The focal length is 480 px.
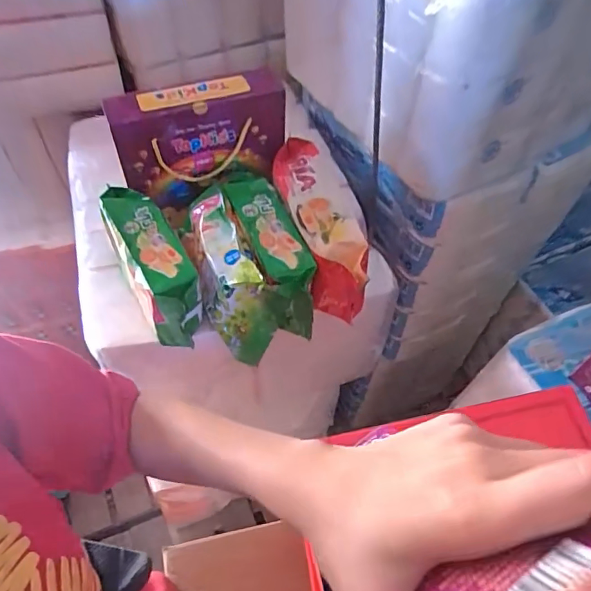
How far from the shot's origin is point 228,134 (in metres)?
0.725

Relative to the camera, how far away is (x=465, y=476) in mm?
164

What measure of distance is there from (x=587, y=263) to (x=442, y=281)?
0.655m

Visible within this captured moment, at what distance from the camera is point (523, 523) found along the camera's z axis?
14.2 cm

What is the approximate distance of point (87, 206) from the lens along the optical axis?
2.737 ft

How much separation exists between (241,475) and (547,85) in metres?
0.727

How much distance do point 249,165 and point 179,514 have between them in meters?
0.932

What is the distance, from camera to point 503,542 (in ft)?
0.480

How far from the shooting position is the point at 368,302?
2.562 feet

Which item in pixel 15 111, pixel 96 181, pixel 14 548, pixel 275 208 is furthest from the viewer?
pixel 15 111

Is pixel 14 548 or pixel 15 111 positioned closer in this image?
pixel 14 548

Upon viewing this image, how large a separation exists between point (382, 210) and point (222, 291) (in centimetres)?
40.0

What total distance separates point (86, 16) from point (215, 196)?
46.7 centimetres

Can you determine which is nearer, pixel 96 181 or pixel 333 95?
pixel 96 181

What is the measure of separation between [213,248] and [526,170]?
0.543m

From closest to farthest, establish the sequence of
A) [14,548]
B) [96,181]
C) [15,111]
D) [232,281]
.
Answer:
1. [14,548]
2. [232,281]
3. [96,181]
4. [15,111]

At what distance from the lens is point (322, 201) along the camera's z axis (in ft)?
2.311

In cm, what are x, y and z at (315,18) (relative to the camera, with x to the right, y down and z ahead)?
(2.8, -42.3, 82.9)

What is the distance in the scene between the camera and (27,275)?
123.5cm

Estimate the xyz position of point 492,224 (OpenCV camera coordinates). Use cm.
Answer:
(33.4, -11.3, 86.6)

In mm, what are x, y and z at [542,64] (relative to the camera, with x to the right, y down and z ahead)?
(318, -292, 695)

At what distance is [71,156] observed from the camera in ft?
3.064

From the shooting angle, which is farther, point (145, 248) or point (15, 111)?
point (15, 111)
